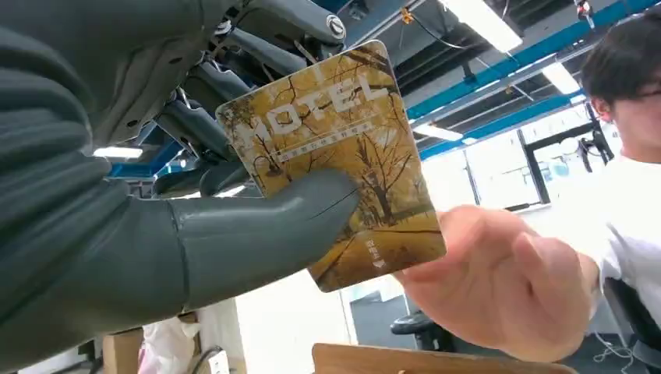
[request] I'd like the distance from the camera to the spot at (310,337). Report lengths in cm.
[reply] 52.9 cm or so.
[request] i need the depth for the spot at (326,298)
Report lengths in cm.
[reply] Somewhere near 56.2 cm.
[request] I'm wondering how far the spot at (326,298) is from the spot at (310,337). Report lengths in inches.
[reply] Straight line: 2.6 in.
